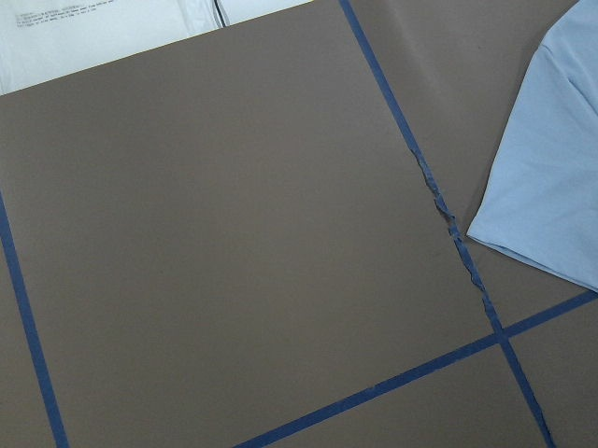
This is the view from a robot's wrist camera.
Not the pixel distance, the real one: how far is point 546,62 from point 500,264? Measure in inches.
9.4 inches
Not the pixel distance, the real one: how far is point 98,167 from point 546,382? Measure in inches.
18.8 inches
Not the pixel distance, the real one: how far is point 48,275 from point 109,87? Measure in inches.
7.8 inches
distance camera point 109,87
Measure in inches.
17.6 inches
